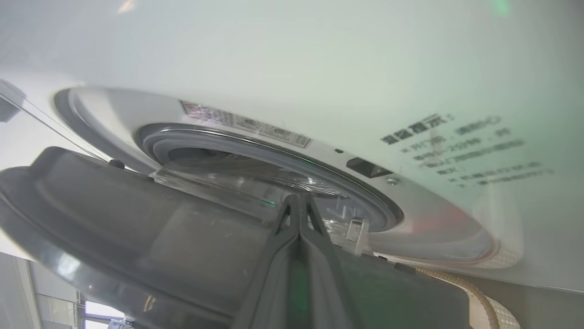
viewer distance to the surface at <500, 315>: 29 cm.
